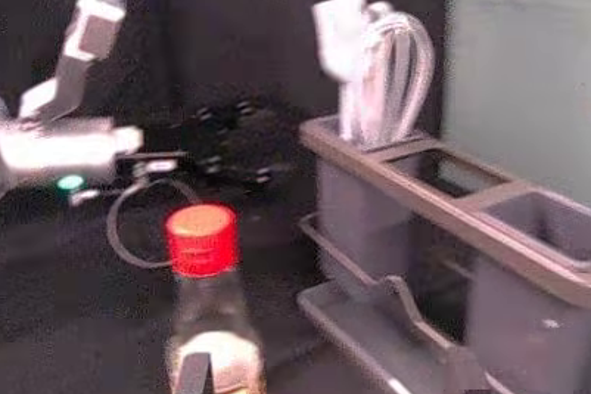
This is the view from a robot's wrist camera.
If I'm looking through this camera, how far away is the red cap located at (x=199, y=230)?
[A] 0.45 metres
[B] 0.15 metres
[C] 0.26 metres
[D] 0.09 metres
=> [C] 0.26 metres
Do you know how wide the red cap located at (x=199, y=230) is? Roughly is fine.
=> 0.03 metres.
